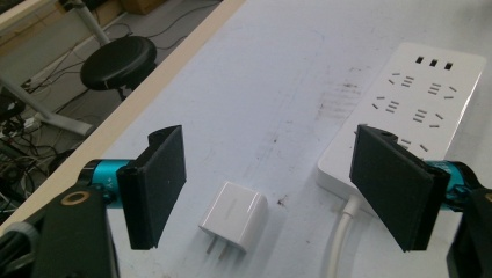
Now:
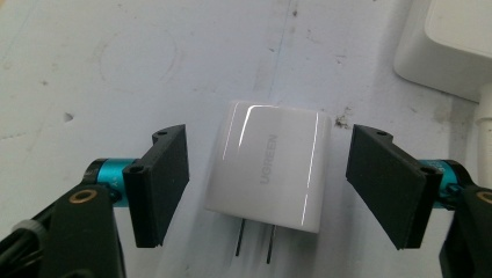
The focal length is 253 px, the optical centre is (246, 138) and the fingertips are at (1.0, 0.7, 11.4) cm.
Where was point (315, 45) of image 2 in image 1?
[280, 159]
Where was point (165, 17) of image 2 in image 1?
[211, 132]
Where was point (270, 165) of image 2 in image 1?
[230, 212]
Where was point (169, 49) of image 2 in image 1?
[208, 149]
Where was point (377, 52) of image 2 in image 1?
[311, 168]
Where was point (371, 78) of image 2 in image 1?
[304, 182]
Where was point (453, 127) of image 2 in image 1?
[338, 216]
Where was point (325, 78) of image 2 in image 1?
[280, 177]
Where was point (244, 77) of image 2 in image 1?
[239, 169]
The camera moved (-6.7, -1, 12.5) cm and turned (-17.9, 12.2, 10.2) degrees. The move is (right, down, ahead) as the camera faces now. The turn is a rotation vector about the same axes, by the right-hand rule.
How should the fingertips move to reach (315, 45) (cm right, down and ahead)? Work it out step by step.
Same point in image 1: (280, 159)
Lens distortion: small
Without the rotation = (280, 159) rotated by (17.9, -12.2, -10.2) degrees = (222, 77)
Parallax in x = 222 − 315 = -93 px
Pixels from centre = 222 − 246 = -24 px
Depth = (focal length × move right − pixels from centre × move ahead) ÷ parallax = (253 × (-6.7) − (-24) × 12.5) ÷ (-93) = (-1695.1 − (-300)) ÷ (-93) = -1395.1 ÷ (-93) = 15.0 cm
Right of the camera = (x − centre x) × depth ÷ focal length = (315 − 246) × 15.0 ÷ 253 = 4.1 cm
Down from the camera = (y − centre y) × depth ÷ focal length = (45 − 138) × 15.0 ÷ 253 = -5.5 cm
Offset = (right, down, depth) − fingertips = (4.1, -5.5, 15.0) − (1.0, 0.7, 11.4) = (3.1, -6.2, 3.6) cm
Between the fingers? no
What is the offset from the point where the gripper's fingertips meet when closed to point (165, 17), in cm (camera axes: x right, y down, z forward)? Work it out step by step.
Same point in image 1: (211, 132)
Lens distortion: small
Without the rotation = (211, 132) rotated by (17.9, -12.2, -10.2) degrees = (141, 59)
Parallax in y = 59 − 17 = 42 px
Pixels from centre = 59 − 138 = -79 px
Depth = (focal length × move down − pixels from centre × move ahead) ÷ parallax = (253 × (-1) − (-79) × 12.5) ÷ 42 = (-253 − (-987.5)) ÷ 42 = 734.5 ÷ 42 = 17.5 cm
Right of the camera ≈ -5.7 cm
Down from the camera ≈ -8.5 cm
Offset = (right, down, depth) − fingertips = (-5.7, -8.5, 17.5) − (1.0, 0.7, 11.4) = (-6.7, -9.2, 6.1) cm
Between the fingers? no
